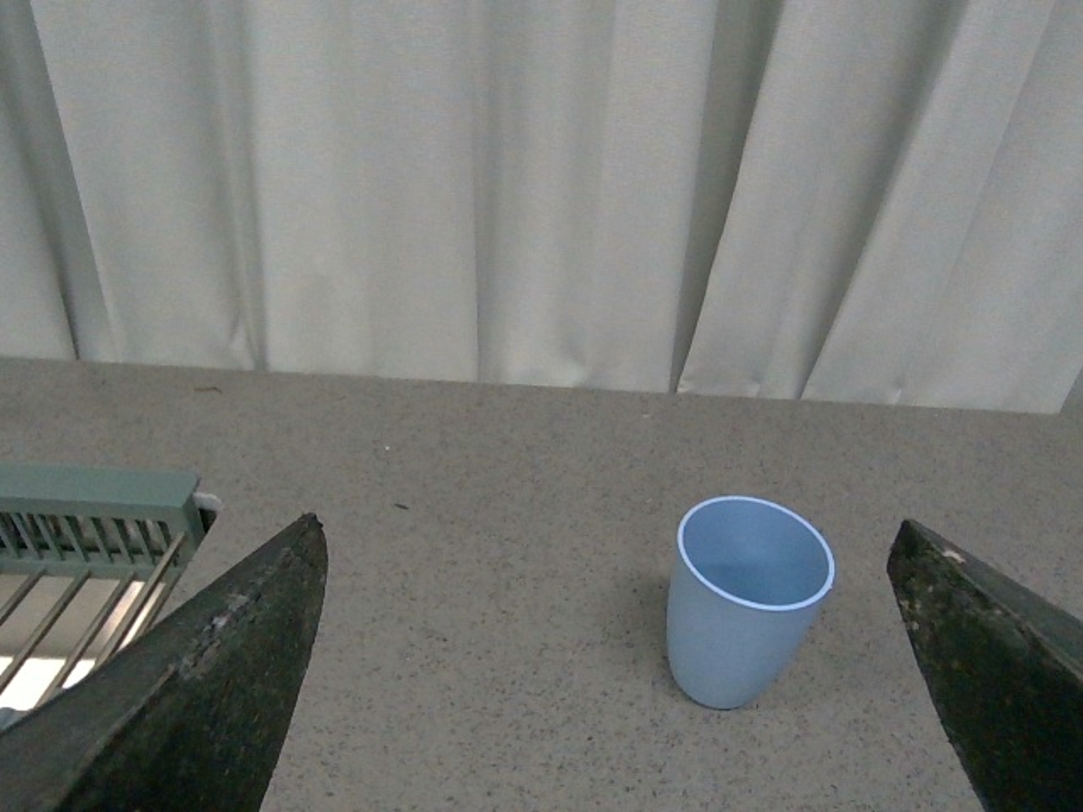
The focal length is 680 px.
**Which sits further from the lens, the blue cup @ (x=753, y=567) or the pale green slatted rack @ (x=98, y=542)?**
pale green slatted rack

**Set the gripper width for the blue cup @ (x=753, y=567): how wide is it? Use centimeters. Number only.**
7.3

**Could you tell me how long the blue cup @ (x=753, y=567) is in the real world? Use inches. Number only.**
4.6

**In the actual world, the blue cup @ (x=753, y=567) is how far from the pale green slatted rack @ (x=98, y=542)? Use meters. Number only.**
0.474

